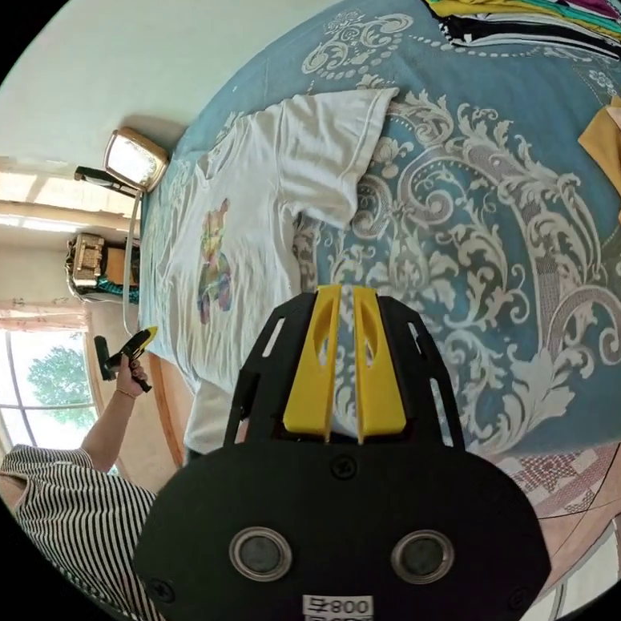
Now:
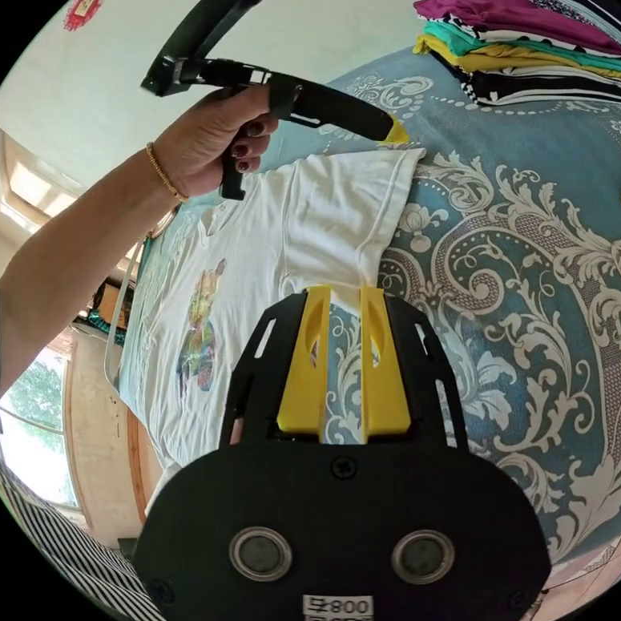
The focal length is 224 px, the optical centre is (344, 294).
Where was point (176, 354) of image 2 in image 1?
[195, 288]
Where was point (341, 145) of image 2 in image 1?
[324, 84]
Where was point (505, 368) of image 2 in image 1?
[450, 264]
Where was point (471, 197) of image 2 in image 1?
[433, 132]
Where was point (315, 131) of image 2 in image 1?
[299, 71]
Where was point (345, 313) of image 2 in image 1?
[333, 227]
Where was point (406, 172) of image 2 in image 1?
[380, 110]
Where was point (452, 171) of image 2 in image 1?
[420, 108]
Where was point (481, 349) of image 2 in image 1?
[432, 249]
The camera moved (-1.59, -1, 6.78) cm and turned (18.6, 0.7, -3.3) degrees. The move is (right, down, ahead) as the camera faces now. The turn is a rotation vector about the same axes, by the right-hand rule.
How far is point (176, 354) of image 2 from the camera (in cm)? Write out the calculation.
Same point in image 1: (195, 288)
Lens distortion: too large to triangulate
Depth ≈ 40.0 cm
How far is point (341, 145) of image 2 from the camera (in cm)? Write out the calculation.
Same point in image 1: (324, 84)
Lens distortion: too large to triangulate
Depth ≈ 33.6 cm
